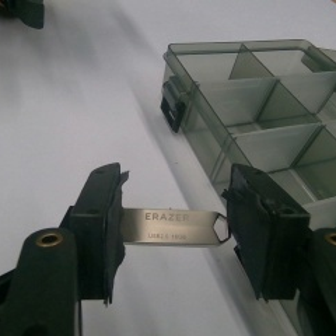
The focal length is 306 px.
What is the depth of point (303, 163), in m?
0.201
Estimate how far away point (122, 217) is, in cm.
9.0
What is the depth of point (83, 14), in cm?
32.8
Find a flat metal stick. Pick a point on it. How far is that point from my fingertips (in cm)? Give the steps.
Where the fingertips would meet: pixel (172, 185), depth ≈ 11.2 cm
Flat metal stick: pixel (168, 217), depth ≈ 9.1 cm
Ahead = object depth - fingertip depth = 9.1 - 11.2 = -2.1 cm
Right of the fingertips ≈ -0.3 cm
Down from the fingertips ≈ 0.8 cm
Distance = sqrt(ahead^2 + right^2 + down^2) = sqrt((-2.1)^2 + (-0.3)^2 + 0.8^2) = 2.3 cm
